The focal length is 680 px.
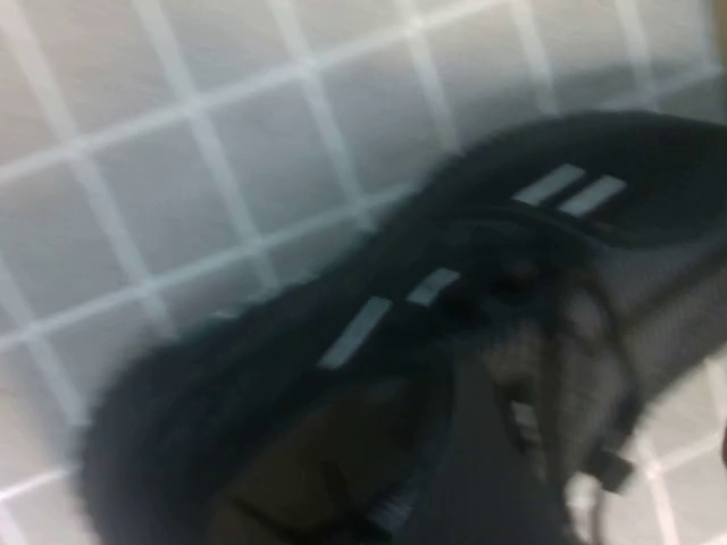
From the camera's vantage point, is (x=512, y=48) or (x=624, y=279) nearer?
(x=624, y=279)

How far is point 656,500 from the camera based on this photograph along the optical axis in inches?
11.54

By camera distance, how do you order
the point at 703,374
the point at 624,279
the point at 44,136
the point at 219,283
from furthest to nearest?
the point at 703,374 > the point at 219,283 > the point at 44,136 > the point at 624,279

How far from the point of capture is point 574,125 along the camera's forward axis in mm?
242

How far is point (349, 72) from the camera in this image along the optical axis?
231 mm

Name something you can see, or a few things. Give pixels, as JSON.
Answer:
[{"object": "shoe", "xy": [375, 375]}]

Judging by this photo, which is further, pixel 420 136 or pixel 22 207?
pixel 420 136

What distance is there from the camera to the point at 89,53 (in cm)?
21.2

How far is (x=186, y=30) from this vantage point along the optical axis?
21.7cm

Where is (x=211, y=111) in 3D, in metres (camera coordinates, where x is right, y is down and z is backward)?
(-0.046, -0.055, -0.224)

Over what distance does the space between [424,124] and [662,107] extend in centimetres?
9.4

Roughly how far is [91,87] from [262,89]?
53 mm

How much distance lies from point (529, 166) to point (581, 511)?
0.150 meters

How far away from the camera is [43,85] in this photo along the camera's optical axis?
211mm

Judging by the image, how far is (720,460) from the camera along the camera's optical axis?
29.7 cm

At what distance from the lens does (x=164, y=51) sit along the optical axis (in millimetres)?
217

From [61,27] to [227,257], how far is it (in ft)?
0.282

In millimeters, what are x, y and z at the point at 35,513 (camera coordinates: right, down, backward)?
(-110, 81, -239)
